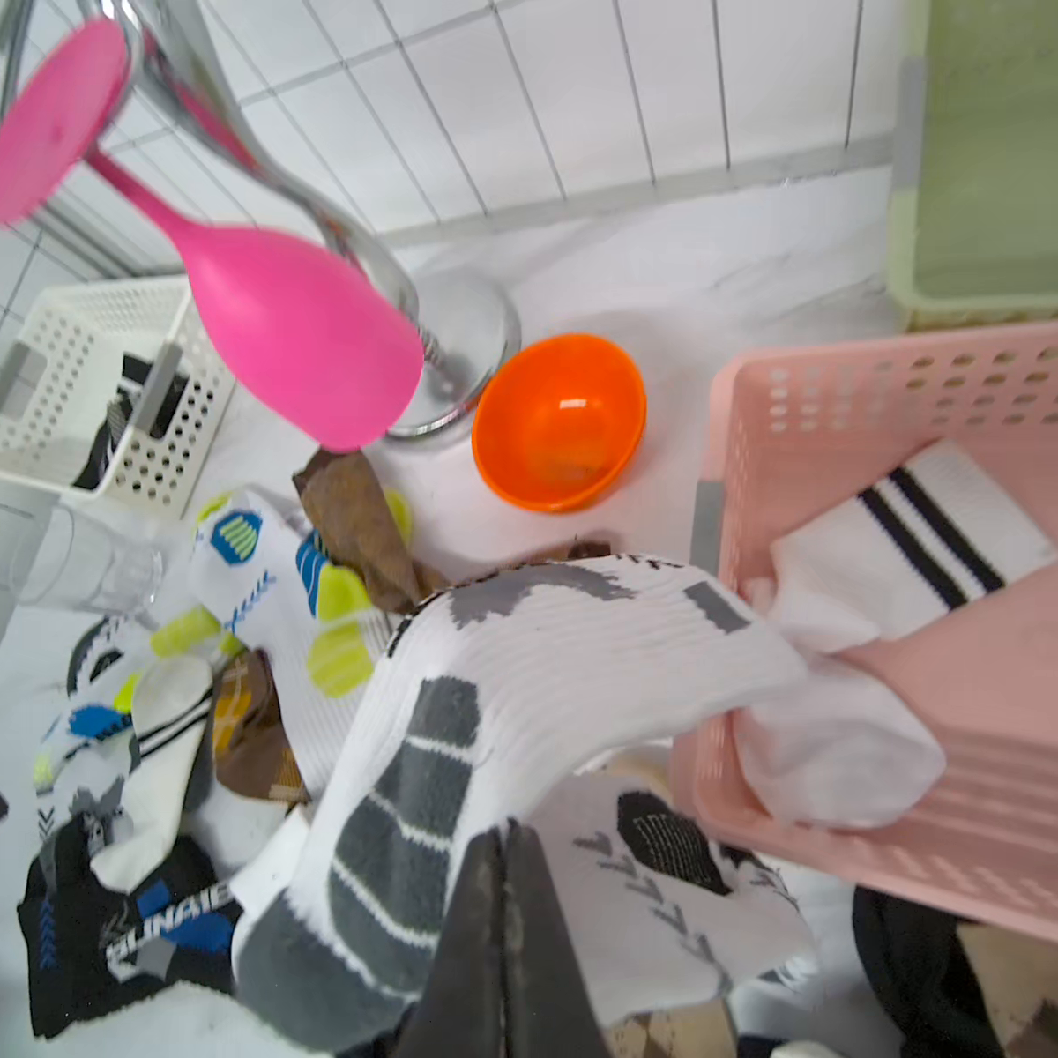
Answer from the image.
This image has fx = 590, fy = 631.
the orange bowl at x=558, y=424 width across: 10 cm
